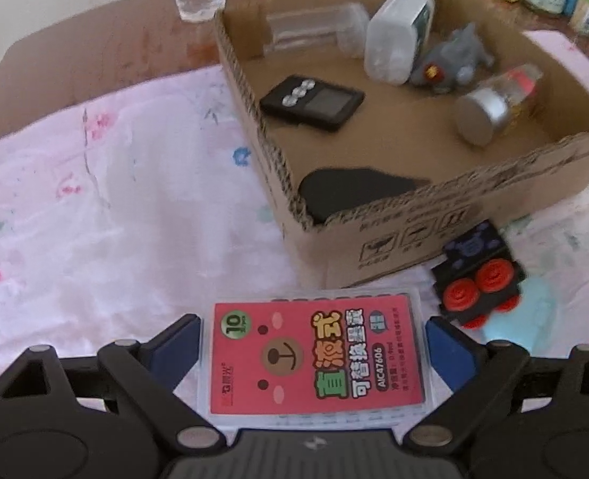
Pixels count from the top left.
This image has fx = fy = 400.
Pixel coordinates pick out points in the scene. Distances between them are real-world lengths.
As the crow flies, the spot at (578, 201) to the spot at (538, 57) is 12.7 cm.
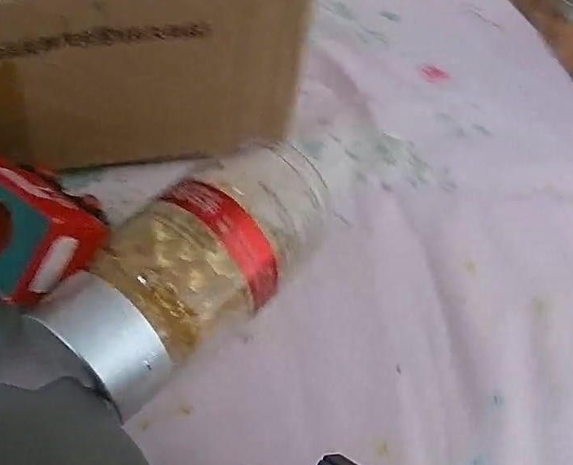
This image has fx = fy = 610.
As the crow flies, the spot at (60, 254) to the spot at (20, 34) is 7.0 cm.
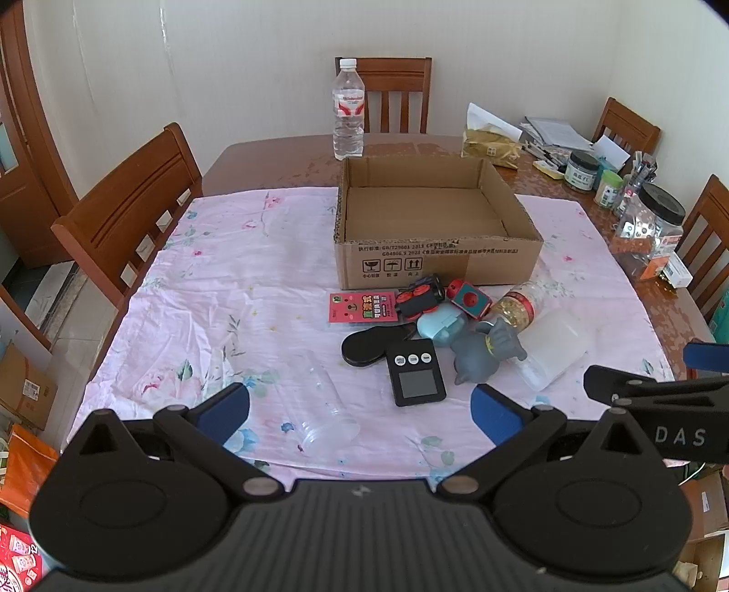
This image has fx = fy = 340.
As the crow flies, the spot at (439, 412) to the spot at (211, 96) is 152.9 cm.
